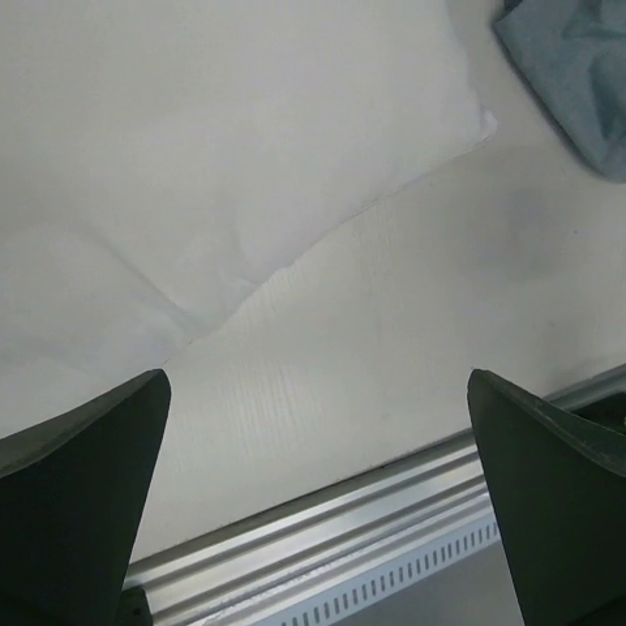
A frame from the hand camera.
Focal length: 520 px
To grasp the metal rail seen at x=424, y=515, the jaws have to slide right.
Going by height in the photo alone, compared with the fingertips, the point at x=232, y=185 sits higher.
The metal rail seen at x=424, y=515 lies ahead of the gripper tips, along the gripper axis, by 101 mm.
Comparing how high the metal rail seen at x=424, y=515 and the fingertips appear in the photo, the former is lower.
